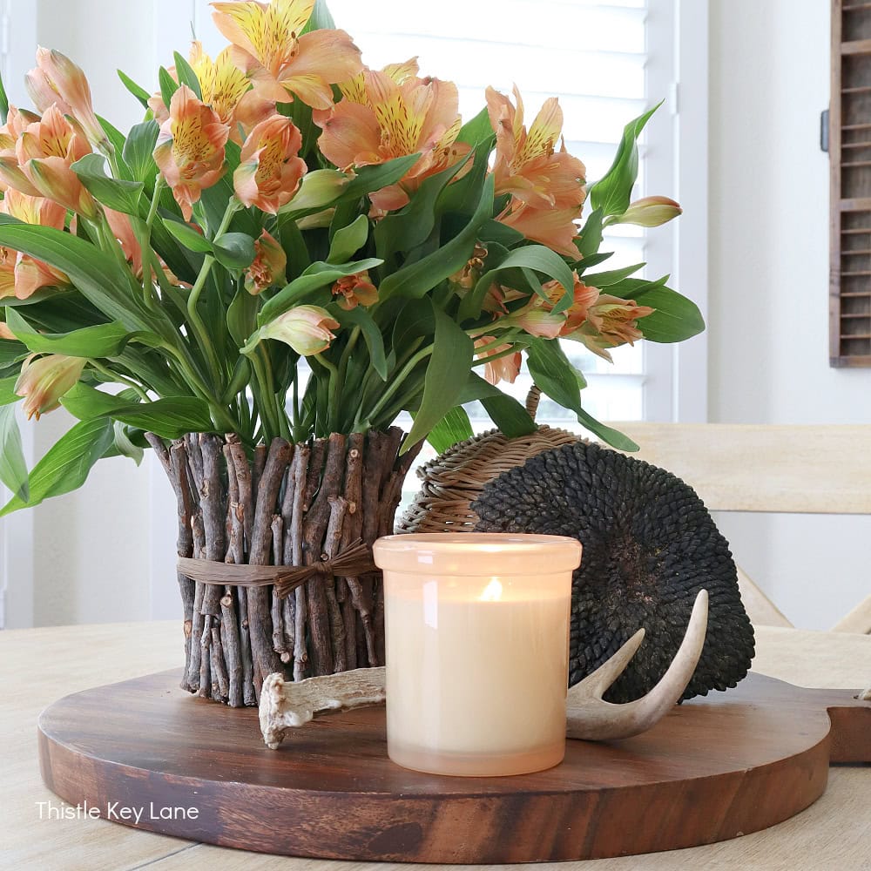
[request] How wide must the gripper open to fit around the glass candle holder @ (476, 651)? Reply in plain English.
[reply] Best guess: 10.3 centimetres.
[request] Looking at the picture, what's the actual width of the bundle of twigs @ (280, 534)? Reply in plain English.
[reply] About 13.5 centimetres.
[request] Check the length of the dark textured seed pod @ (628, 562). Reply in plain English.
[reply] 15.3 centimetres, roughly.
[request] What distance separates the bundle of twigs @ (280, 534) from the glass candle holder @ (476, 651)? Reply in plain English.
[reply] I'd say 13.9 centimetres.
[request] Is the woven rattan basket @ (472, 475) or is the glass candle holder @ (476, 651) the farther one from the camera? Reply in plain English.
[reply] The woven rattan basket.
